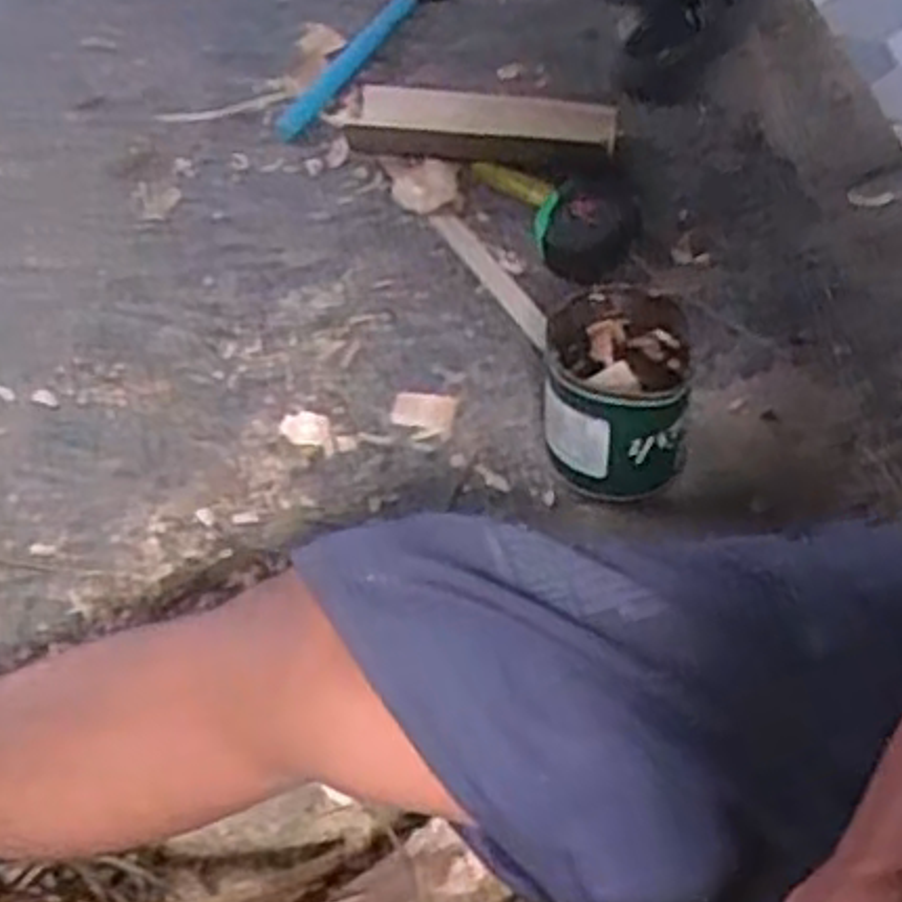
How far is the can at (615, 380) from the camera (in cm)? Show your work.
Edges: (615, 284), (615, 501)
Real size ≈ 14.9 cm
Apparent size = 501 − 284 = 217 px
Focal length ≈ 1170 px
Distance from the camera = focal length × real size ÷ apparent size = 1170 × 14.9 ÷ 217 = 80.3 cm
